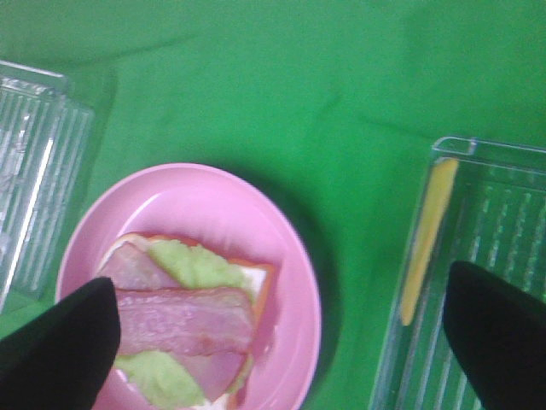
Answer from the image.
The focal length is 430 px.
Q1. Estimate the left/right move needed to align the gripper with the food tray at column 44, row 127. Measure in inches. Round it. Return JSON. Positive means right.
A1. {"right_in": -8}

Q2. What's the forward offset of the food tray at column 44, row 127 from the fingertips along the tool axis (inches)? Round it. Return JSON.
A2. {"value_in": 11}

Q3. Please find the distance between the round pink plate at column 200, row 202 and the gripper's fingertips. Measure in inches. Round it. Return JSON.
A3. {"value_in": 8}

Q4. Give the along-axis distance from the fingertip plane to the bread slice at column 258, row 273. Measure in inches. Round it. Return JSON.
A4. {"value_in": 6}

